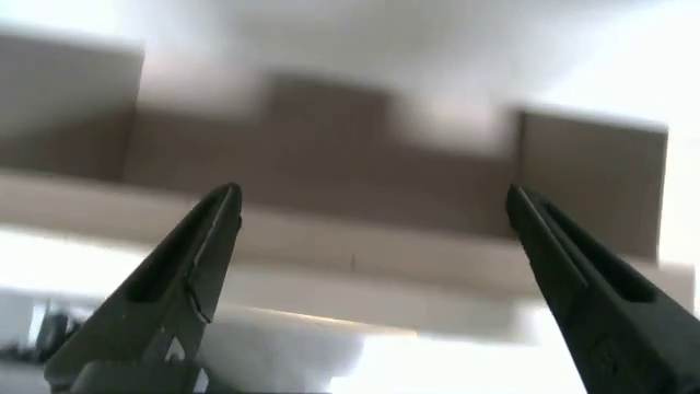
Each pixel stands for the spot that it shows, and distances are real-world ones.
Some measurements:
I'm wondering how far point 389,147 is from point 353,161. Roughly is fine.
Roughly 3 cm
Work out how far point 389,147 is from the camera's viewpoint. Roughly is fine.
Roughly 27 cm
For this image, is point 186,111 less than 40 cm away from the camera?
Yes
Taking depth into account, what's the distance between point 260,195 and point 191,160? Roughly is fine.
Roughly 6 cm
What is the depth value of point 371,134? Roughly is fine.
Roughly 27 cm
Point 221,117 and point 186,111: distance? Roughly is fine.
Roughly 3 cm
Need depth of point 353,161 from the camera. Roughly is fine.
Roughly 28 cm
